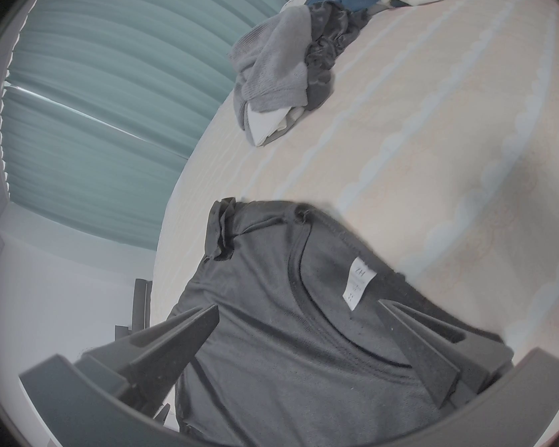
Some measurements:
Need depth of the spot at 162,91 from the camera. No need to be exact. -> The depth is 96cm.
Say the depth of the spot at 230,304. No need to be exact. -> That's 22cm.
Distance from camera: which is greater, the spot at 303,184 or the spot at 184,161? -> The more distant is the spot at 184,161.
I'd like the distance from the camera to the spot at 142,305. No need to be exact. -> Depth: 169cm.
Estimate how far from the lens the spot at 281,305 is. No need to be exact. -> Estimated at 16cm.
